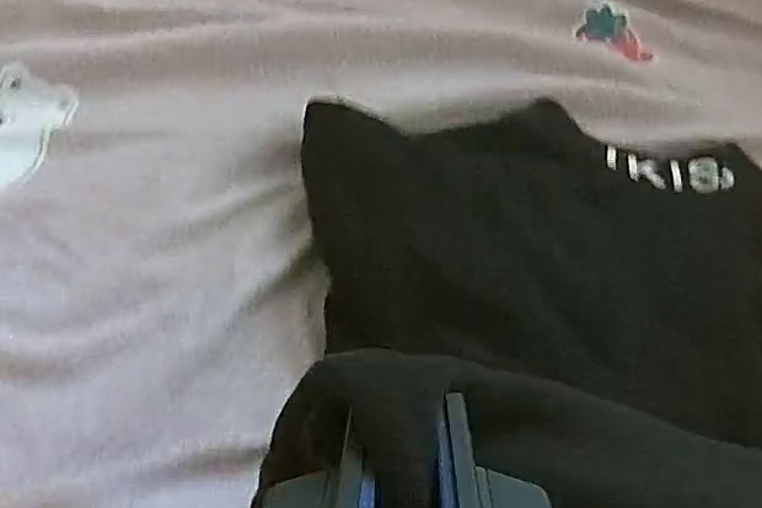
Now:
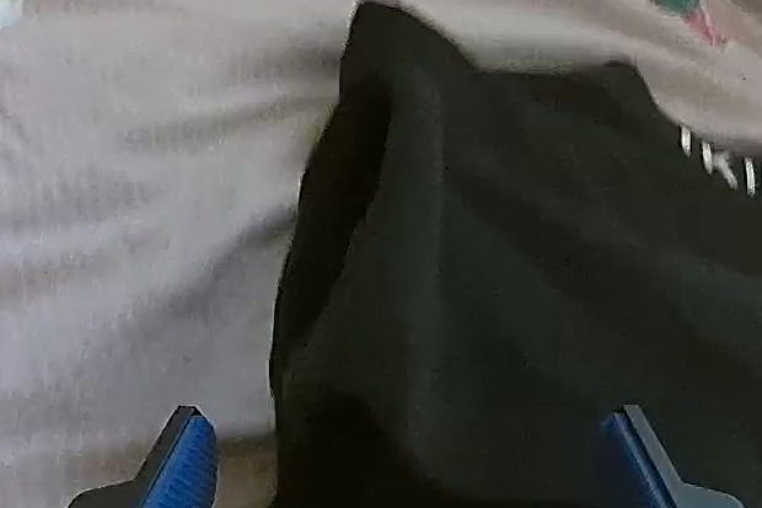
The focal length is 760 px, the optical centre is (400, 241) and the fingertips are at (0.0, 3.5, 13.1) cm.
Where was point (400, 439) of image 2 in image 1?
[373, 440]
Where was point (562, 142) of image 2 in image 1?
[489, 182]
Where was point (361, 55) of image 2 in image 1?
[314, 147]
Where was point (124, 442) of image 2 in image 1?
[175, 458]
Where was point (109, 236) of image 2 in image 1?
[145, 318]
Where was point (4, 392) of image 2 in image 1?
[86, 438]
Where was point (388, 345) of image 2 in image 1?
[348, 365]
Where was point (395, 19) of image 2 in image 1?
[335, 112]
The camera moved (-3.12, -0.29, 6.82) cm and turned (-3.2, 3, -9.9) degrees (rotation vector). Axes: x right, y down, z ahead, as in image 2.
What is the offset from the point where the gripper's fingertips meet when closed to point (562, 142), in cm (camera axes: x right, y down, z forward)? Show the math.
Same point in image 1: (489, 182)
Lens distortion: small
Corrected for the turn = (489, 182) rotated by (3.2, -3, 9.9) degrees = (462, 152)
Parallax in x = 462 - 562 = -100 px
Pixels from centre = 462 - 400 = 62 px
Depth = (focal length * move right - pixels from centre * move ahead) / parallax = (760 * (-3.12) - 62 * 6.82) / (-100) = (-2371.2 - 422.84) / (-100) = -2794.04 / (-100) = 27.9 cm
Right of the camera: about 6.1 cm
Down from the camera: about -3.7 cm
From the fingertips = (right, down, depth) - fingertips = (6.1, -3.7, 27.9) - (0.0, 3.5, 13.1) = (6.1, -7.2, 14.8) cm
If I closed now, would that point be between the fingertips? no
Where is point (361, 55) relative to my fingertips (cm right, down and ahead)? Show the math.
Same point in image 1: (314, 147)
Lens distortion: small
Corrected for the turn = (314, 147) rotated by (3.2, -3, 9.9) degrees = (294, 86)
Parallax in x = 294 - 361 = -67 px
Pixels from centre = 294 - 400 = -106 px
Depth = (focal length * move right - pixels from centre * move ahead) / parallax = (760 * (-3.12) - (-106) * 6.82) / (-67) = (-2371.2 - (-722.92)) / (-67) = -1648.28 / (-67) = 24.6 cm
Right of the camera = (x - centre x) * depth / focal length = (361 - 400) * 24.6 / 760 = -1.3 cm
Down from the camera = (y - centre y) * depth / focal length = (55 - 241) * 24.6 / 760 = -6.0 cm
From the fingertips = (right, down, depth) - fingertips = (-1.3, -6.0, 24.6) - (0.0, 3.5, 13.1) = (-1.3, -9.5, 11.5) cm
If I closed now, would that point be between the fingertips? no
